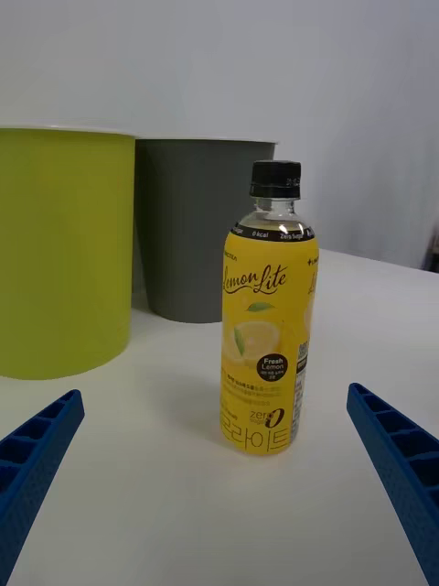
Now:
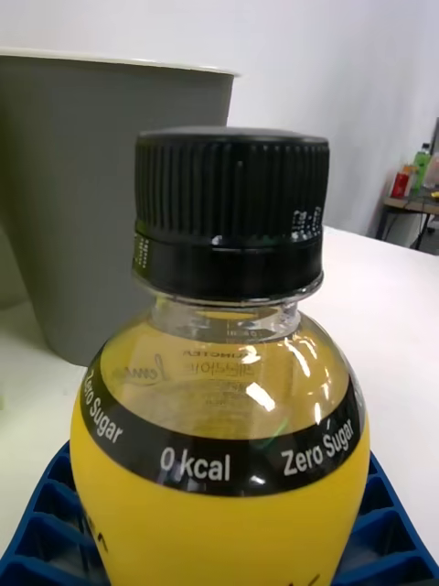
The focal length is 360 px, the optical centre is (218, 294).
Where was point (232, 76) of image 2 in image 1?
[274, 144]
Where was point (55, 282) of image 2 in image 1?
[168, 261]
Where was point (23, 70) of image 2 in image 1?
[172, 145]
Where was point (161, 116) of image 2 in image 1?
[237, 165]
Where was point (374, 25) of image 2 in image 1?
[403, 104]
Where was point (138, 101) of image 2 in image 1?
[226, 157]
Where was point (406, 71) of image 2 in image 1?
out of view
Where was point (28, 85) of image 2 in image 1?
[174, 151]
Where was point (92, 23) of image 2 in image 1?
[195, 119]
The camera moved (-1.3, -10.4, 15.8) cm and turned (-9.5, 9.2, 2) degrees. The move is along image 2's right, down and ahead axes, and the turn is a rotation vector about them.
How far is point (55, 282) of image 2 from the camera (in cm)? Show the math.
Match in image 1: (168, 261)
Lens distortion: small
With the camera's turn undone = (168, 261) rotated by (9.5, -9.2, -2) degrees = (102, 200)
Shift in y = 200 - 282 = -82 px
Pixels from centre = 200 - 294 = -94 px
Depth = (focal length * move down - pixels from centre * move ahead) / shift = (360 * (-10.4) - (-94) * 15.8) / (-82) = (-3744 - (-1485.2)) / (-82) = -2258.8 / (-82) = 27.5 cm
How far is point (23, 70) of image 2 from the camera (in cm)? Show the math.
Match in image 1: (172, 145)
Lens distortion: small
With the camera's turn undone = (172, 145) rotated by (9.5, -9.2, -2) degrees = (97, 65)
Shift in x = 97 - 23 = 74 px
Pixels from centre = 97 - 218 = -121 px
Depth = (focal length * move right - pixels from centre * move ahead) / shift = (360 * (-1.3) - (-121) * 15.8) / 74 = (-468 - (-1911.8)) / 74 = 1443.8 / 74 = 19.5 cm
